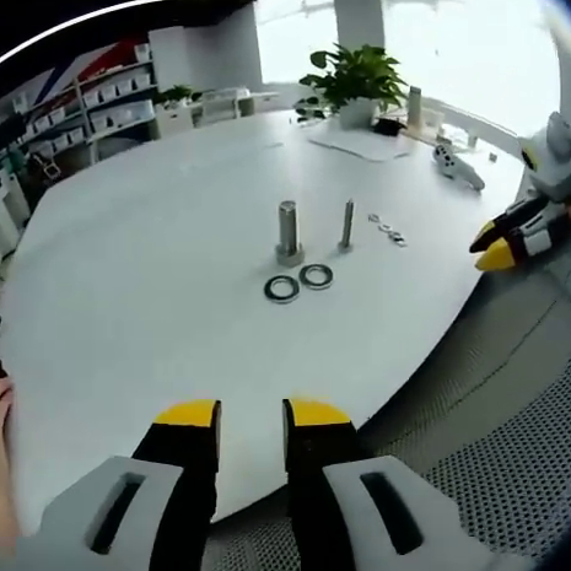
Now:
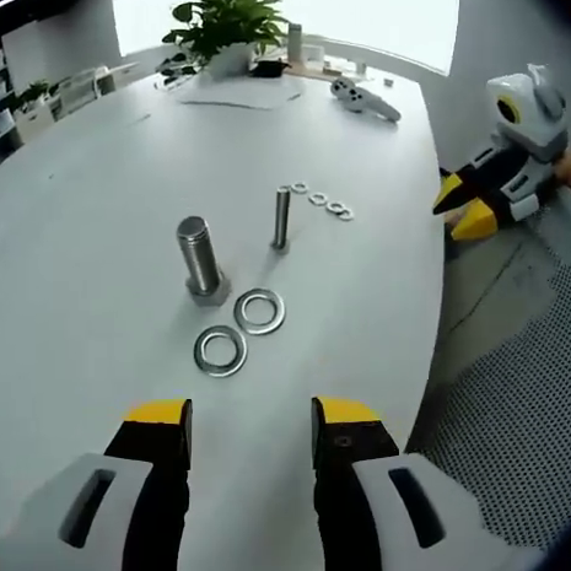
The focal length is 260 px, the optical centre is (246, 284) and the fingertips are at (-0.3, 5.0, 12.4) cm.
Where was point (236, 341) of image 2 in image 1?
[295, 287]
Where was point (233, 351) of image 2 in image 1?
[291, 291]
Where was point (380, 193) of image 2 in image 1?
[437, 236]
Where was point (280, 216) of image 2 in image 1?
[347, 222]
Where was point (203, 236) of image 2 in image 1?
[293, 213]
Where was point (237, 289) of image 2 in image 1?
[307, 261]
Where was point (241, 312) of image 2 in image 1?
[305, 273]
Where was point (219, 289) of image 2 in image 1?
[295, 255]
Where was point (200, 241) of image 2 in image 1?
[291, 215]
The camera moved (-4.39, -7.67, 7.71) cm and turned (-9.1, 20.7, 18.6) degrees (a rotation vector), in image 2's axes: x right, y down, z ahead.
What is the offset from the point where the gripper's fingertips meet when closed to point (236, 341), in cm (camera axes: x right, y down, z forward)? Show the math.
Match in image 1: (295, 287)
Lens distortion: small
With the camera's turn undone = (295, 287) rotated by (9.1, -20.7, -18.6) degrees = (193, 245)
Parallax in y = 245 − 341 = -96 px
Pixels from centre = 245 − 284 = -39 px
Depth = (focal length × move down − pixels from centre × move ahead) ÷ parallax = (260 × (-7.67) − (-39) × 7.71) ÷ (-96) = (-1994.2 − (-300.69)) ÷ (-96) = -1693.51 ÷ (-96) = 17.6 cm
Right of the camera = (x − centre x) × depth ÷ focal length = (236 − 246) × 17.6 ÷ 260 = -0.7 cm
Down from the camera = (y − centre y) × depth ÷ focal length = (341 − 284) × 17.6 ÷ 260 = 3.9 cm
From the fingertips = (right, down, depth) − fingertips = (-0.7, 3.9, 17.6) − (-0.3, 5.0, 12.4) = (-0.4, -1.1, 5.2) cm
Between the fingers? no
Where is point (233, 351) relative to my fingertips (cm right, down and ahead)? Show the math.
Match in image 1: (291, 291)
Lens distortion: small
With the camera's turn undone = (291, 291) rotated by (9.1, -20.7, -18.6) degrees = (190, 250)
Parallax in y = 250 − 351 = -101 px
Pixels from centre = 250 − 284 = -34 px
Depth = (focal length × move down − pixels from centre × move ahead) ÷ parallax = (260 × (-7.67) − (-34) × 7.71) ÷ (-101) = (-1994.2 − (-262.14)) ÷ (-101) = -1732.06 ÷ (-101) = 17.1 cm
Right of the camera = (x − centre x) × depth ÷ focal length = (233 − 246) × 17.1 ÷ 260 = -0.9 cm
Down from the camera = (y − centre y) × depth ÷ focal length = (351 − 284) × 17.1 ÷ 260 = 4.4 cm
From the fingertips = (right, down, depth) − fingertips = (-0.9, 4.4, 17.1) − (-0.3, 5.0, 12.4) = (-0.6, -0.6, 4.7) cm
Between the fingers? no
